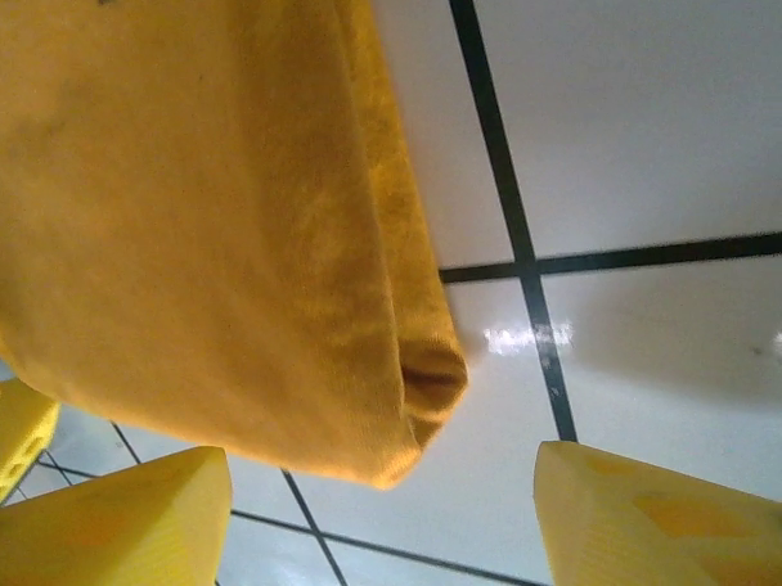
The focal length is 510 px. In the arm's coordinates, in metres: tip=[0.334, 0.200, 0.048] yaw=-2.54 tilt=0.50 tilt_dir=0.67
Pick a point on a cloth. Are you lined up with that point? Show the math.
Cloth: at (148, 216)
Spot straight below the gripper: (435, 386)
Error right in the picture ≈ -0.075 m
Error up in the picture ≈ 0.031 m
Picture right, in the arm's axes = (cos(yaw), sin(yaw)) = (cos(-2.54), sin(-2.54)) = (-0.824, -0.566)
Picture up, in the arm's axes = (-sin(yaw), cos(yaw)) = (0.566, -0.824)
Move = error right * picture right + error up * picture up = -0.075 * (-0.824, -0.566) + 0.031 * (0.566, -0.824) = (0.079, 0.017) m
Goal = tip + move = (0.334, 0.200) + (0.079, 0.017) = (0.413, 0.217) m
Length of the move = sqrt(0.079^2 + 0.017^2) = 0.081 m
Lined up (within 0.02 m)? 0.081 >= 0.02, so no
